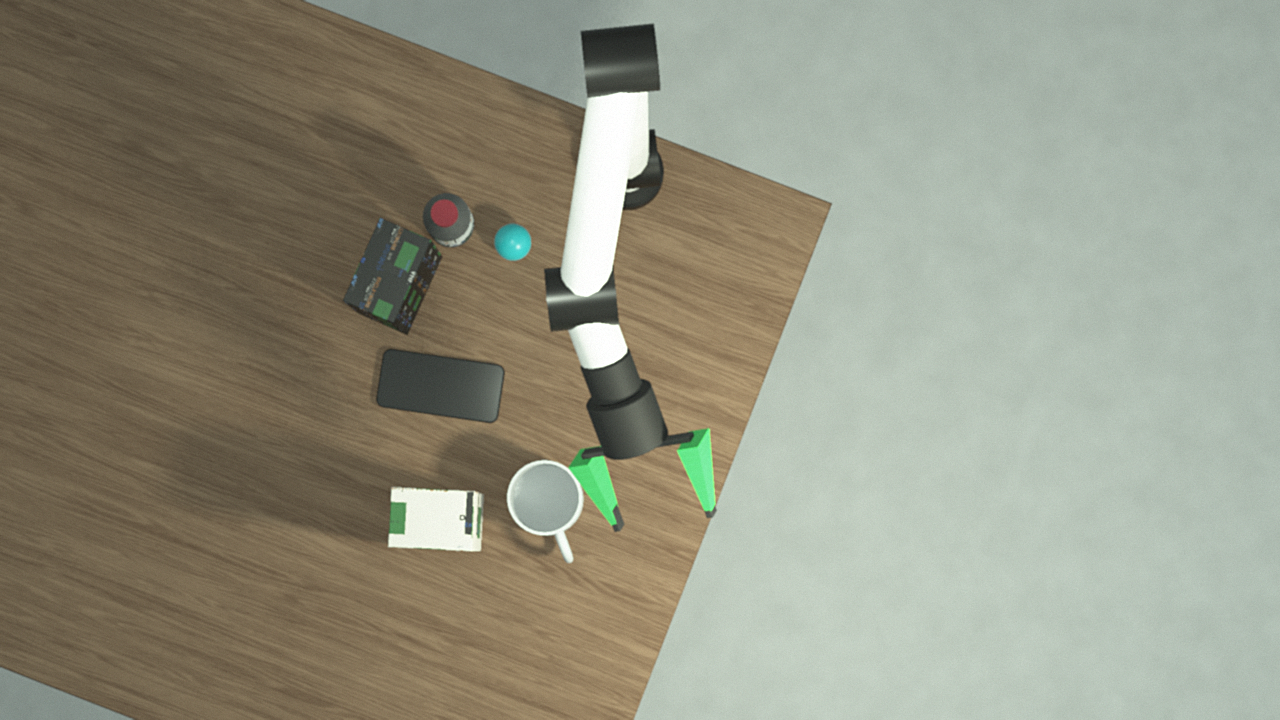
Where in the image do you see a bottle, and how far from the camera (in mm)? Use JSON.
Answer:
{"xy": [448, 220], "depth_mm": 3092}

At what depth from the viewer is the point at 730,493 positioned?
12.962ft

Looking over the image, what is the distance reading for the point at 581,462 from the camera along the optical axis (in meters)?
2.883

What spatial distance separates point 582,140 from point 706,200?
54.7cm

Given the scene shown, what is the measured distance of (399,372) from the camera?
125.39 inches

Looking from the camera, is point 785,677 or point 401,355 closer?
point 401,355

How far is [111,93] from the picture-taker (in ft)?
10.549

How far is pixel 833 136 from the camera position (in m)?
3.985

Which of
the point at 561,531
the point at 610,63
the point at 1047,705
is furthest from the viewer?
the point at 1047,705

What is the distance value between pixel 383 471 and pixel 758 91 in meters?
1.066

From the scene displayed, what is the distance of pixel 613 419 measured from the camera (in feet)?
9.245

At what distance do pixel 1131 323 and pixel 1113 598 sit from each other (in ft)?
1.302

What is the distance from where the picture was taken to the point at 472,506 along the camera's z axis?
3010mm

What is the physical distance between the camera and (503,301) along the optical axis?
319.9 centimetres

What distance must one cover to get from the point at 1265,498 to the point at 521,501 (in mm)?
1292

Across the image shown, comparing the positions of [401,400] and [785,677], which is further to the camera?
[785,677]

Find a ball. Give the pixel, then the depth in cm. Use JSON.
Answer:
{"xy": [512, 242], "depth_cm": 316.0}

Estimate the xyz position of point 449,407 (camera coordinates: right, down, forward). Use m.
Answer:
(-0.221, 0.055, 3.182)

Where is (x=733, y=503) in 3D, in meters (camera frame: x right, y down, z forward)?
(0.134, 0.206, 3.950)
